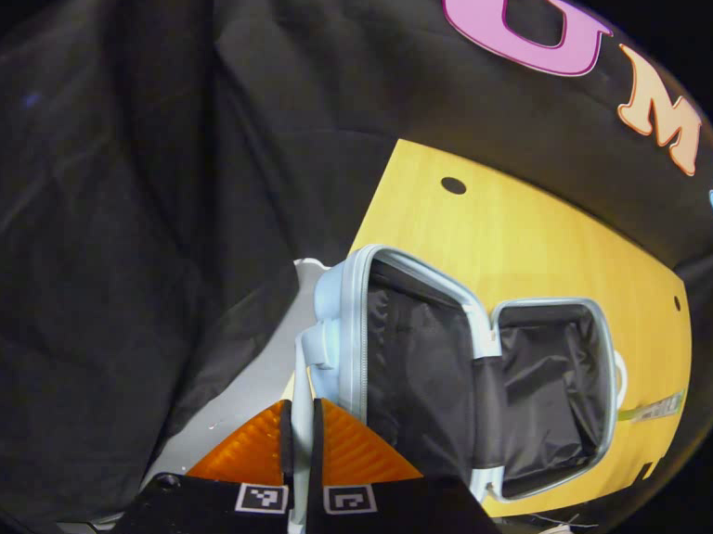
the surface at 231,491/the surface at 550,249 closer to camera: surface at 231,491
straight-line distance the surface at 189,216 to the surface at 537,332 (inches): 27.3
depth to the surface at 189,216 (inches): 21.4
camera-to-surface at 406,70 distance (inches): 18.4
the surface at 489,231 observed depth (inches): 20.7
